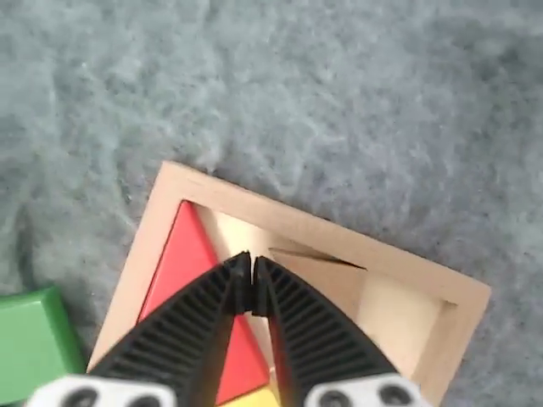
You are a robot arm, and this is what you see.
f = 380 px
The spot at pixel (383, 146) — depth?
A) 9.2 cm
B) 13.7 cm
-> B)
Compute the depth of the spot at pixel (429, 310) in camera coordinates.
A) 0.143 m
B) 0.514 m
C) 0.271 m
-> A)
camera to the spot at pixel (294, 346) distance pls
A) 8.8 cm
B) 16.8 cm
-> A)
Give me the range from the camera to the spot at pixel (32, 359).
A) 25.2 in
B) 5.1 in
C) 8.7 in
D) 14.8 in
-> B)
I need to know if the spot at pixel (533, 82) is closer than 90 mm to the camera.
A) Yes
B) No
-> B)
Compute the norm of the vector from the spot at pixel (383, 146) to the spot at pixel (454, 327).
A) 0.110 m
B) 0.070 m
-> B)
